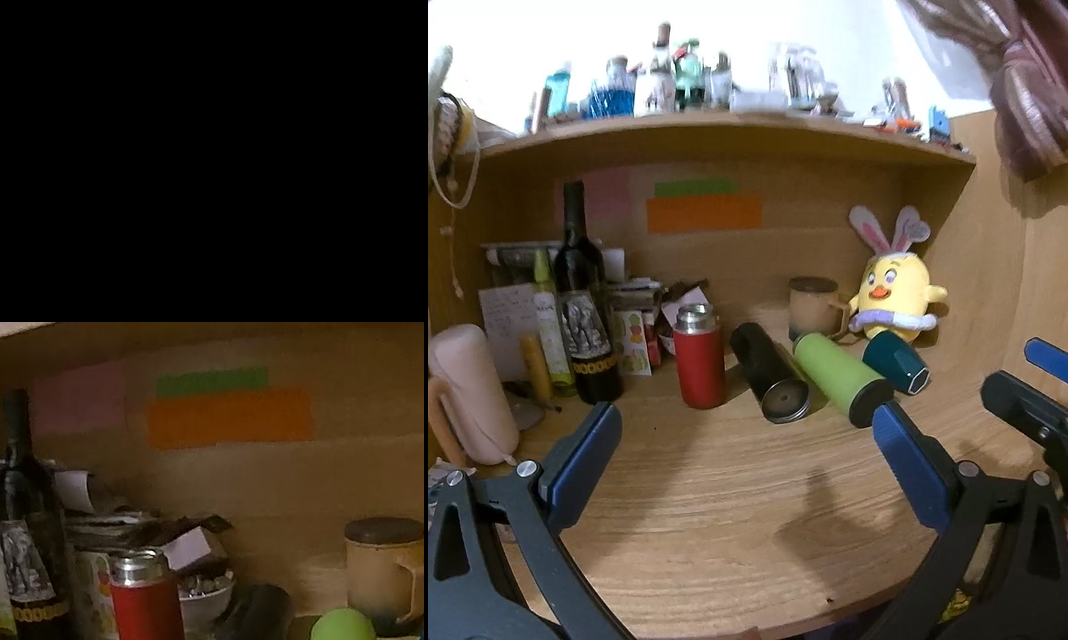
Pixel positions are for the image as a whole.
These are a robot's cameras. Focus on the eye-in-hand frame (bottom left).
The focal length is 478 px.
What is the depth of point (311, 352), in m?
0.53
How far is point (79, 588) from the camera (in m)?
0.54
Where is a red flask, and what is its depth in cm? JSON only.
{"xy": [148, 617], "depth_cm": 40.3}
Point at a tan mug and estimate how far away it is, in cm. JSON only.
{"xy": [384, 572], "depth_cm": 47.1}
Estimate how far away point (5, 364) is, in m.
0.53
